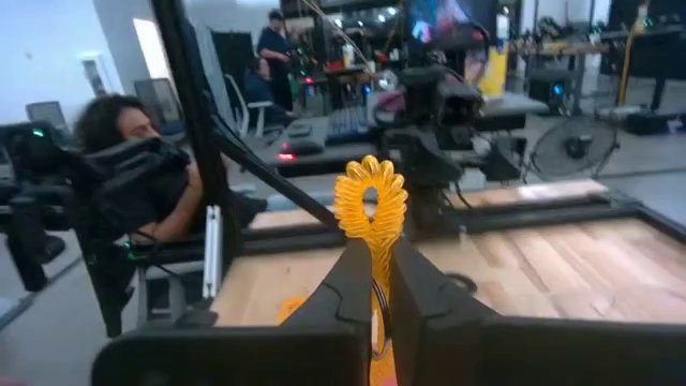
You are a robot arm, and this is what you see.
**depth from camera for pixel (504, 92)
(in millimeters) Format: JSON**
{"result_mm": 1005}

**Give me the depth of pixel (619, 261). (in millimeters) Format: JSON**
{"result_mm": 506}

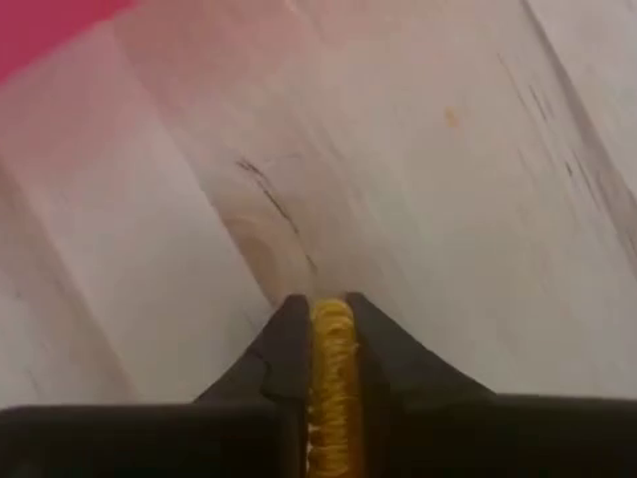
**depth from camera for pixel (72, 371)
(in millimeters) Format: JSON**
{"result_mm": 103}

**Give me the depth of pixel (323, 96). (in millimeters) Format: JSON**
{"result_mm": 100}

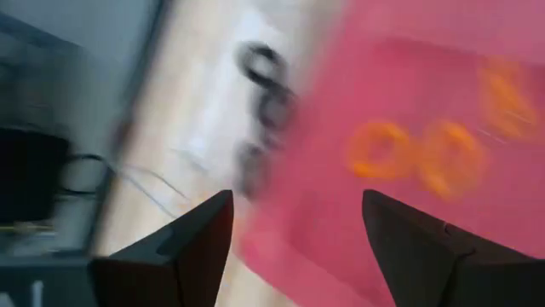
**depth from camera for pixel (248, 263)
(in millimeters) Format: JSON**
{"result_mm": 301}

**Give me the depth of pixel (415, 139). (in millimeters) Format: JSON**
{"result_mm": 244}

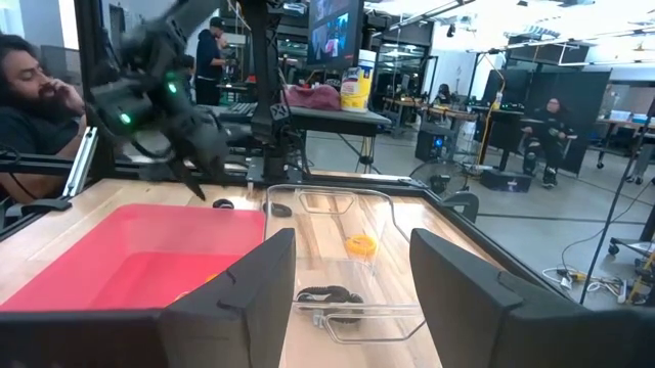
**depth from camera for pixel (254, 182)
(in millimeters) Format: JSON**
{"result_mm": 736}

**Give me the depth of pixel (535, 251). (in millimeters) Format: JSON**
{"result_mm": 2575}

